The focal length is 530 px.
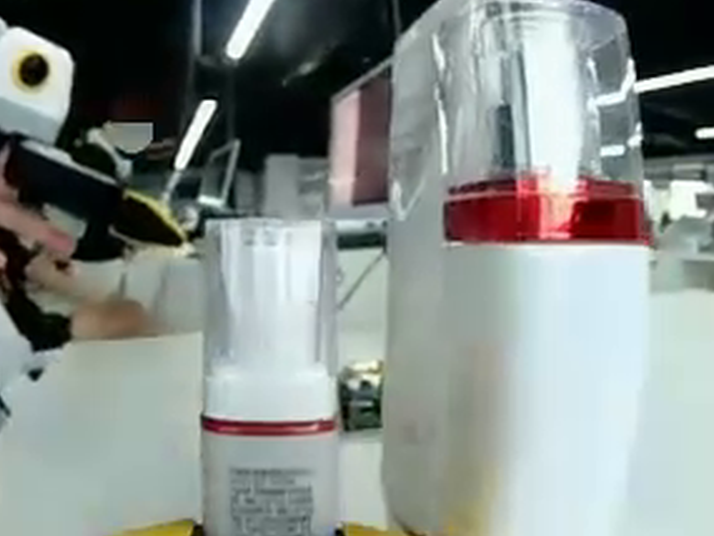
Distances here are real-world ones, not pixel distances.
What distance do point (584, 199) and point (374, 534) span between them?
0.254ft

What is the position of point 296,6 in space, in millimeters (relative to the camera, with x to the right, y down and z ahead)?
(-107, -534, 982)

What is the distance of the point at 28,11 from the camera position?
10.845ft

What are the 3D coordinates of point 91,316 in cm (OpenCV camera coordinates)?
(-85.4, 15.8, 155.6)

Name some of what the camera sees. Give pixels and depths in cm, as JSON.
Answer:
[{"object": "tall white tube", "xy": [424, 261], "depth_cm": 13.4}, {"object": "small white bottle", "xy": [269, 474], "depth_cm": 9.5}, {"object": "bigger white bottle", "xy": [519, 412], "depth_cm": 9.0}]

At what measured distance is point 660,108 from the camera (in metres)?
5.044

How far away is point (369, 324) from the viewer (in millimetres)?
685

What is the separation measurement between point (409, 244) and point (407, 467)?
2.40 inches

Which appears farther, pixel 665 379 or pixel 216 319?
pixel 665 379

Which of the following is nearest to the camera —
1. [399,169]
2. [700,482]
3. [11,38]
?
[399,169]

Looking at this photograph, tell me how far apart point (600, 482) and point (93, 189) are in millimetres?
293

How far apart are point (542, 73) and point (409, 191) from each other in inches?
2.40

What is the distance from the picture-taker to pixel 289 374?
97 mm

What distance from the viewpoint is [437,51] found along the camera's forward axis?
0.135m

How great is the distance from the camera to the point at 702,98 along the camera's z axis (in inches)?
181.49

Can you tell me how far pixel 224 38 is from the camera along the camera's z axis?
441.6 centimetres

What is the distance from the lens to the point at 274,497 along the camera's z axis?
0.309 ft

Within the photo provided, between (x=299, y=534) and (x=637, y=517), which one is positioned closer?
(x=299, y=534)
